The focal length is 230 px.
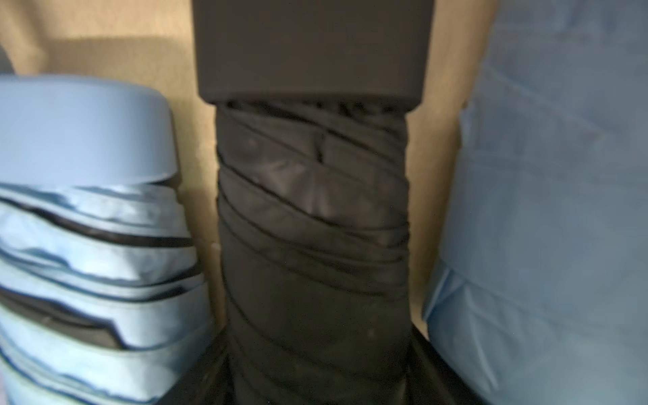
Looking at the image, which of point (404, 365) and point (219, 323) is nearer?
point (404, 365)

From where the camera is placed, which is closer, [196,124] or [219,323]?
[196,124]

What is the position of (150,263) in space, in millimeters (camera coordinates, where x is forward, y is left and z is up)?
(64, 48, -16)

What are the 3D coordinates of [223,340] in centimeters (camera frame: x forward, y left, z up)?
(7.8, 3.3, -4.5)

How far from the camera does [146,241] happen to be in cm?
6.3

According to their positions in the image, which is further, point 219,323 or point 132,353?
point 219,323

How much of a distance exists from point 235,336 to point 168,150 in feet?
0.18

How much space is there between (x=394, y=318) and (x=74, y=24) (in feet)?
0.40

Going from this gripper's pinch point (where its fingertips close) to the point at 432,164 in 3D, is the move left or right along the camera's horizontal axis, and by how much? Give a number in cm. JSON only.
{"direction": "right", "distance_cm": 3.5}

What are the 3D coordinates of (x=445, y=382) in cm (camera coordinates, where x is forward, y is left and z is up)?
(6.1, -3.4, -4.6)

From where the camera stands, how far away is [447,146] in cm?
7.0

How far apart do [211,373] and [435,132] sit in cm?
9.6

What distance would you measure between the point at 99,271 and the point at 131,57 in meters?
0.06

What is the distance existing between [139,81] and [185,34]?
2.0cm

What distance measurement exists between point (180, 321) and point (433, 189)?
0.09 m

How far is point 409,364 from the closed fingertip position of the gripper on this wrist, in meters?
0.04

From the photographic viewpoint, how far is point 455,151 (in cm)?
7.1

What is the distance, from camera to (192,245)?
0.08 meters

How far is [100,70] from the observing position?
7.0cm

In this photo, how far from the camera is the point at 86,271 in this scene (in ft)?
0.19

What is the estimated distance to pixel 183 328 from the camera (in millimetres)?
72

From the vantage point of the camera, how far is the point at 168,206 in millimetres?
70

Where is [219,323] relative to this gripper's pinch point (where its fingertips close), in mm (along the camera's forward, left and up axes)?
(2, 44, 2)

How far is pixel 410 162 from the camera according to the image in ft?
0.24
